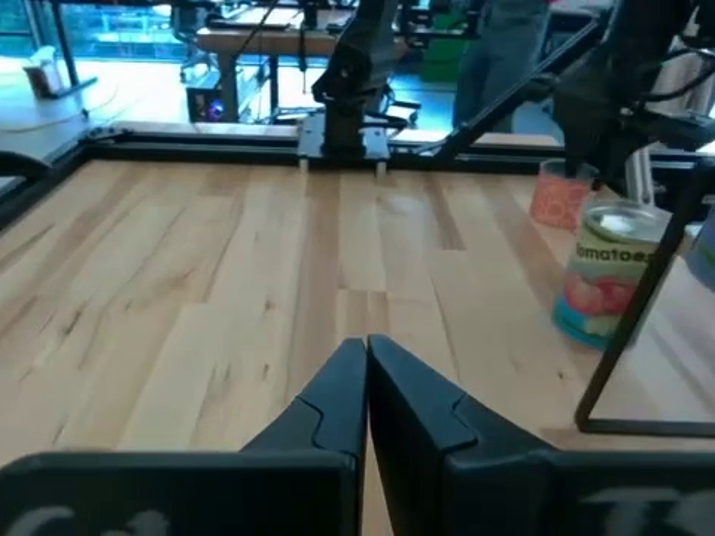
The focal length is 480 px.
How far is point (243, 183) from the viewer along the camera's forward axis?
61.6cm

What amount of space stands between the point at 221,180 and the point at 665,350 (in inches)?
20.02

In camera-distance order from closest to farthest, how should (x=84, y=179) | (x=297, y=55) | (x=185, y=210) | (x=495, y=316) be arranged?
(x=495, y=316), (x=185, y=210), (x=84, y=179), (x=297, y=55)

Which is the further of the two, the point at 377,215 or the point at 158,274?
the point at 377,215

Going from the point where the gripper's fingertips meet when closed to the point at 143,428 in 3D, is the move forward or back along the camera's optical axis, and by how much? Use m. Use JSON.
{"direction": "forward", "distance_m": 0.184}

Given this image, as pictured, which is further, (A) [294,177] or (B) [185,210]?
(A) [294,177]

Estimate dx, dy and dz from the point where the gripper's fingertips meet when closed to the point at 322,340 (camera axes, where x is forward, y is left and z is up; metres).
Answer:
(0.267, 0.029, -0.036)

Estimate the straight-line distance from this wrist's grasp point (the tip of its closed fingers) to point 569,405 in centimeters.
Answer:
28.0

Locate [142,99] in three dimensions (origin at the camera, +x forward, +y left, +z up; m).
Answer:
(3.603, 1.664, 1.306)

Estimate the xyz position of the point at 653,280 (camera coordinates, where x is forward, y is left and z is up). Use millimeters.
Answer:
(259, -151, -7)

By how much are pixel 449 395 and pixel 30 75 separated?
4457 mm

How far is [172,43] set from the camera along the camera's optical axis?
4.074 metres

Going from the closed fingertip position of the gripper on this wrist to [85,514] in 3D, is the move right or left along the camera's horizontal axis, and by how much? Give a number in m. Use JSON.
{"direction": "left", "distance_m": 0.022}

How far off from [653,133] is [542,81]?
0.587 ft

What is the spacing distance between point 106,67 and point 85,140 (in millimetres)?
4228

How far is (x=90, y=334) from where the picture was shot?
1.182 feet

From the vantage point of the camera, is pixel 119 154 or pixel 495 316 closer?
pixel 495 316

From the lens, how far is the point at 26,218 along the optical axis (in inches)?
19.81

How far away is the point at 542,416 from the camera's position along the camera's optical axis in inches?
12.95

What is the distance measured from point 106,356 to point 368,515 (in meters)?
0.219

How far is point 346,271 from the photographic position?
0.459 m

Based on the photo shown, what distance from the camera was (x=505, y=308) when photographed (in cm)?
42.8

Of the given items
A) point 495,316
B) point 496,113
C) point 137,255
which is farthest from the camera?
point 496,113

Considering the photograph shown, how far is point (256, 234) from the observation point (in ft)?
1.670

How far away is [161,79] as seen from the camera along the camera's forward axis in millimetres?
4118

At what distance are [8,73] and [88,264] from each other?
4534 millimetres

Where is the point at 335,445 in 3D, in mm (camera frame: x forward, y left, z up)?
(60, 3, -22)
